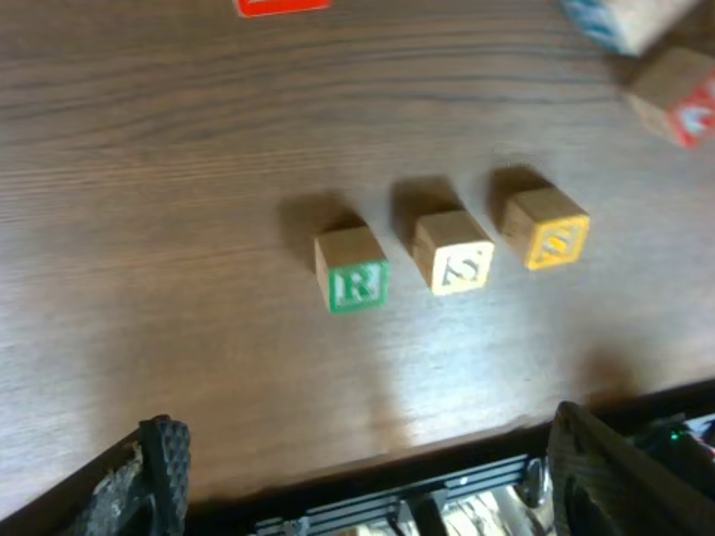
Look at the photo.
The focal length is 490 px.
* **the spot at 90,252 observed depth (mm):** 224
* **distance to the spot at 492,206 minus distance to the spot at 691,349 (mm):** -173
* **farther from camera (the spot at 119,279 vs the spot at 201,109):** spot at 119,279
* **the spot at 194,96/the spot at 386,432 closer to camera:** spot at 194,96
